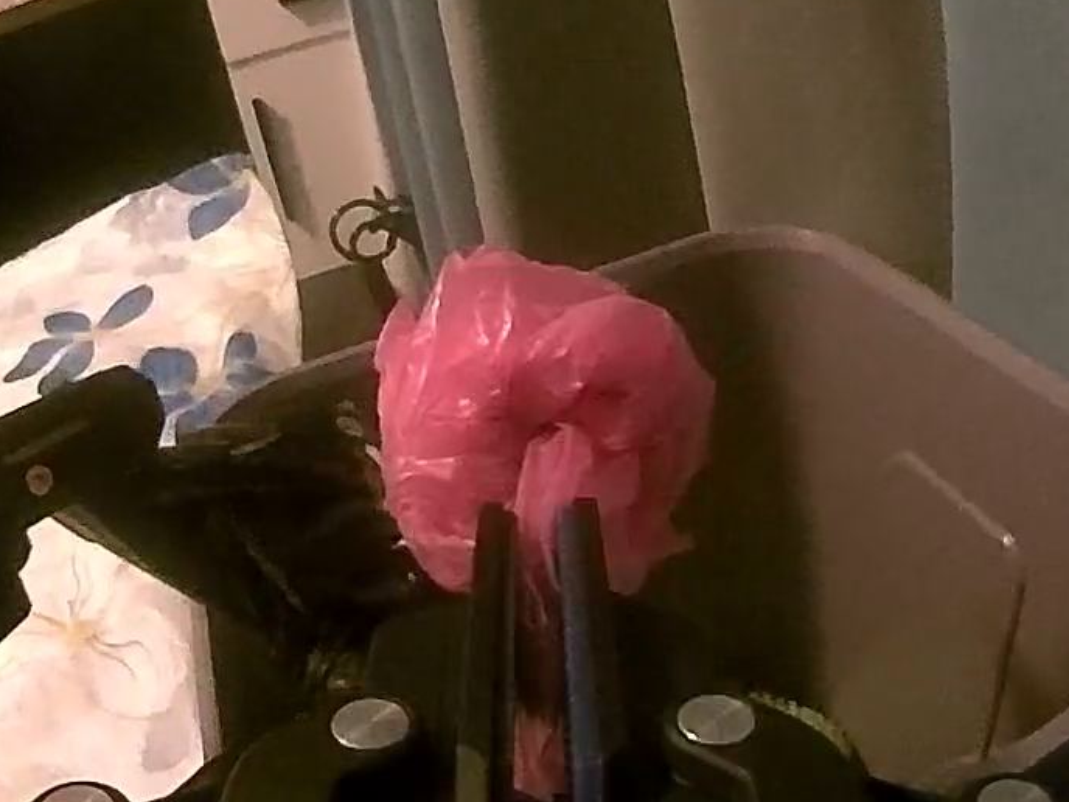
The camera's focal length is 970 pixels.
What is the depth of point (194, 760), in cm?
22.8
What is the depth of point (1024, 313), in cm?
25.3
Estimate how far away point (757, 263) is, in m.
0.358
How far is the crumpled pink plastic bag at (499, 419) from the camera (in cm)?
16.0
